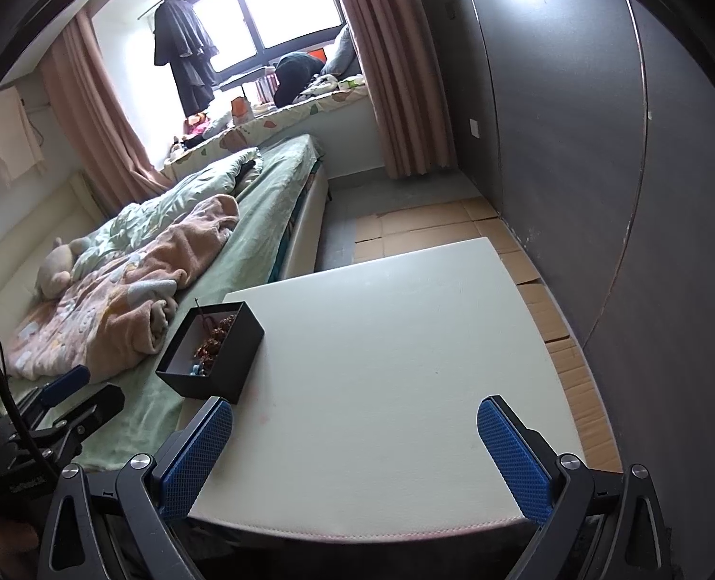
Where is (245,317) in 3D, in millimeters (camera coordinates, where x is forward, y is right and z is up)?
(342, -138, -32)

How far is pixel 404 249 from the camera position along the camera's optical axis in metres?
1.193

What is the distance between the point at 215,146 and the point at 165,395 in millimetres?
1792

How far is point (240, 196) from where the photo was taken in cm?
88.0

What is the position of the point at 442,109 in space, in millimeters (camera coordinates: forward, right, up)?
(1402, 484, 1043)

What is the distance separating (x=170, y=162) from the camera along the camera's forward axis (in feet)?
5.409

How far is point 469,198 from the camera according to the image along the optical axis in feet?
4.520

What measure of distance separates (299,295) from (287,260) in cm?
45.2

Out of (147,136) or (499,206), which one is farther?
(147,136)

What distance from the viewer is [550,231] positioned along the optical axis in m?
0.754

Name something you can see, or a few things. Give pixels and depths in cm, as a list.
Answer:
- box (228, 364): 30.0 cm

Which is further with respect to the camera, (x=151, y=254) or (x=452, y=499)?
(x=151, y=254)

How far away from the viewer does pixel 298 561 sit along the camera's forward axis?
1.366 ft

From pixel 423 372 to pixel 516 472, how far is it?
0.210 meters

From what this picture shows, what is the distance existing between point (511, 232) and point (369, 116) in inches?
41.74

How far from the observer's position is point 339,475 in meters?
0.217

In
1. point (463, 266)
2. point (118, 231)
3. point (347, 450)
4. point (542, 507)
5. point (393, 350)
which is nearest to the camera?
point (542, 507)

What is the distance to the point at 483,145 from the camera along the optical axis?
1.133m
